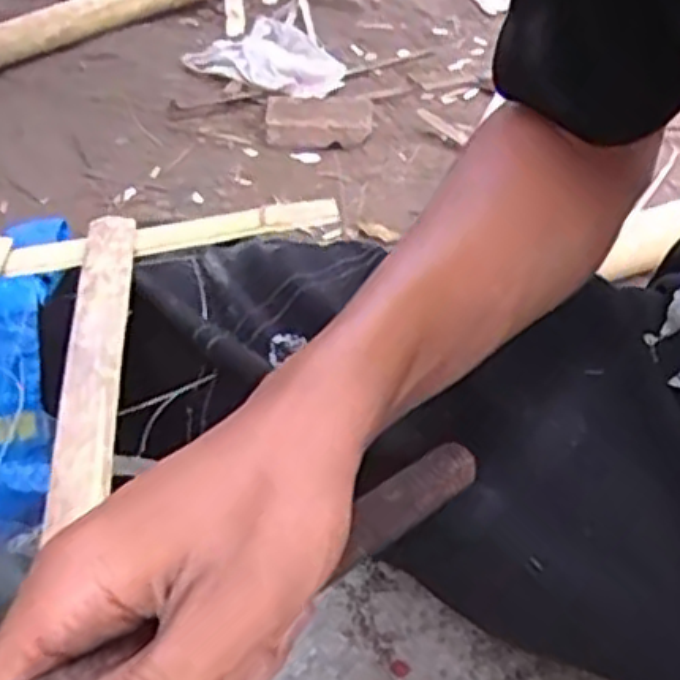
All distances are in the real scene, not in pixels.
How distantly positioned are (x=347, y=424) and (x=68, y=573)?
92mm

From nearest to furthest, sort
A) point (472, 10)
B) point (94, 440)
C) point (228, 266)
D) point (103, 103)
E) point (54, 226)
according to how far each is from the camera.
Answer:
point (94, 440), point (228, 266), point (54, 226), point (103, 103), point (472, 10)

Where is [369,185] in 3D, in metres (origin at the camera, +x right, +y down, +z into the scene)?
(0.040, -0.211, 1.266)

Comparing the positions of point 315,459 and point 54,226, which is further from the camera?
point 54,226

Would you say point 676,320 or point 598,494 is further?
point 676,320

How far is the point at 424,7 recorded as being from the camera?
1.714 meters

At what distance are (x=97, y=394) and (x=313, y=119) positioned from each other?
0.971 meters

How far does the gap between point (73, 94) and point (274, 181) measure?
37.1 centimetres

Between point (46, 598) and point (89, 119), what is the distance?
47.73 inches

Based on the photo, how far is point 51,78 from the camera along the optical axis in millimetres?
1475

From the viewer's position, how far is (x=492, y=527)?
1.307 feet

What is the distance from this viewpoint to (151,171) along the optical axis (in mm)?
1291

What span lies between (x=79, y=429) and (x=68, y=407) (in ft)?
0.057

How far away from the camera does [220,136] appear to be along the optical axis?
137.5 centimetres

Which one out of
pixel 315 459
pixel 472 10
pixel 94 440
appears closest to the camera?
pixel 315 459

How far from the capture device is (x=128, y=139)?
4.356 feet

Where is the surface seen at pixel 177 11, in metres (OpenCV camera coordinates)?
(-0.285, -0.577, 1.626)

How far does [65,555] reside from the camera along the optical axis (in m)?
0.251

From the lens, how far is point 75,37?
5.105 ft

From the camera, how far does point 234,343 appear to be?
520 millimetres

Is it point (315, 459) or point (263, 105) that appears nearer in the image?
point (315, 459)

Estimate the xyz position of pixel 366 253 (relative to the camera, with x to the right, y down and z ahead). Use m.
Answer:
(0.015, -0.051, 0.547)

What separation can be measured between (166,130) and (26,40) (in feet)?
1.065
